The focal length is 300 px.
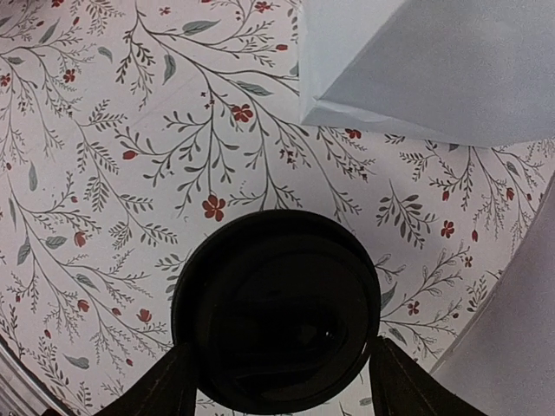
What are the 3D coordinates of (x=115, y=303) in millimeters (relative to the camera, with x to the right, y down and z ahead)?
(-131, 79, 204)

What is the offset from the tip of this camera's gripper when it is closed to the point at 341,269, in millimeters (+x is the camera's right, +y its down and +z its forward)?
(21, -30, 8)

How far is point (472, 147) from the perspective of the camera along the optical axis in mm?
249

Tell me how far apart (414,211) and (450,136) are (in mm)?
73

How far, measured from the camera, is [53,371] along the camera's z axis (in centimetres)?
19.3

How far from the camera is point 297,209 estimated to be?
0.23m

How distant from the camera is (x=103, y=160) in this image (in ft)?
0.67

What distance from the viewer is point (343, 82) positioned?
13.6 cm

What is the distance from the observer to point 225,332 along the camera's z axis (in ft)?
0.29

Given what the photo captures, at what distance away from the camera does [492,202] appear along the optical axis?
0.25 metres

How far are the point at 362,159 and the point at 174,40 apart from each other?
0.610ft

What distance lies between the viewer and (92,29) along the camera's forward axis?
0.20m

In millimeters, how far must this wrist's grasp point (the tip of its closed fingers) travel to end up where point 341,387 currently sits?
31

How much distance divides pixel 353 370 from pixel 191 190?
0.17 meters

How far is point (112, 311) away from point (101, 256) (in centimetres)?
4.6

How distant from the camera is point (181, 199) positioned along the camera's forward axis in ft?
0.70

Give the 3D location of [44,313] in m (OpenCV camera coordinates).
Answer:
(-0.208, 0.095, 0.194)

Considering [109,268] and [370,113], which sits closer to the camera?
[370,113]

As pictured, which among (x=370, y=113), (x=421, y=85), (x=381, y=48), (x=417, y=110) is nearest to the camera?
(x=381, y=48)

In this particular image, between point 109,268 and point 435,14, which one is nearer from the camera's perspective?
point 435,14

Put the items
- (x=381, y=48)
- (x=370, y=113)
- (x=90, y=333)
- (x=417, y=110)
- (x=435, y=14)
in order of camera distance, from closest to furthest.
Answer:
(x=435, y=14) < (x=381, y=48) < (x=417, y=110) < (x=370, y=113) < (x=90, y=333)

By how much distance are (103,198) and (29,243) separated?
9.0cm

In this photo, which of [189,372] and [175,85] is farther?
[175,85]

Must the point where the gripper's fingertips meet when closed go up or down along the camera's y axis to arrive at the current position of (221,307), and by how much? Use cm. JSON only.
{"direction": "up", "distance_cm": 2.0}

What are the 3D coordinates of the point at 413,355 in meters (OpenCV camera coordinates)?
(0.129, 0.144, 0.240)

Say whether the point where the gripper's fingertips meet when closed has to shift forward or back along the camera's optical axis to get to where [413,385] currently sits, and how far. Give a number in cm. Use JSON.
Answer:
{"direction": "back", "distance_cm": 3.2}

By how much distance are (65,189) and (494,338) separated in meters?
0.45
